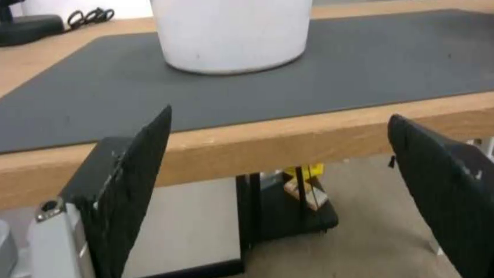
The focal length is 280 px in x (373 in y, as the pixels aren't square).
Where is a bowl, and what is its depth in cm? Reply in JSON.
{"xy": [234, 10], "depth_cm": 29.2}
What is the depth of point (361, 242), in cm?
121.3
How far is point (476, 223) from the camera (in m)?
0.081
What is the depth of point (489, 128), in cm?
25.6
